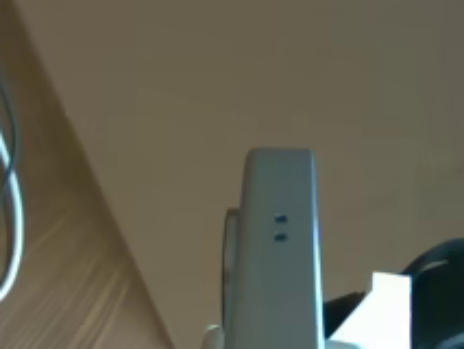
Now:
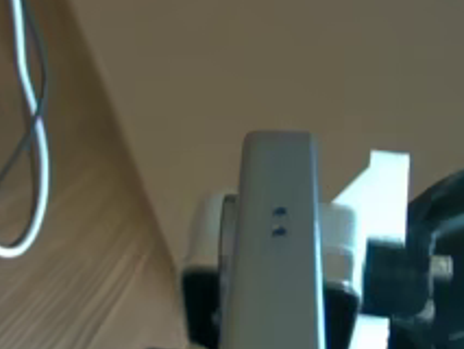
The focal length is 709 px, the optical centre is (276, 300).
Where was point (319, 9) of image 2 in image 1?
[279, 49]
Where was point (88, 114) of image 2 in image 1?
[59, 160]
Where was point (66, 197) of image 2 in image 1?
[41, 243]
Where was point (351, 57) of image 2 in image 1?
[313, 93]
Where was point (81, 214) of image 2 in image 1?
[57, 259]
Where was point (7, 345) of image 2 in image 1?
out of view
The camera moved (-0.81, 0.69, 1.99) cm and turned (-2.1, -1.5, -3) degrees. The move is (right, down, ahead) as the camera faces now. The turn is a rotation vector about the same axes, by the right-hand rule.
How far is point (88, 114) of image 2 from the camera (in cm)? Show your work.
In image 1: (59, 160)
Lens distortion: small
Corrected for the turn = (59, 160) rotated by (2.1, 1.5, 3) degrees = (86, 123)
Disparity in y = 123 - 114 = 9 px, too small to triangulate
Depth by eye ≈ 84.1 cm
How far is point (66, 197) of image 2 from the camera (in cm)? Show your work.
In image 1: (41, 243)
Lens distortion: small
Corrected for the turn = (41, 243) rotated by (2.1, 1.5, 3) degrees = (65, 206)
Disparity in y = 206 - 197 = 9 px, too small to triangulate
Depth by eye ≈ 74.5 cm
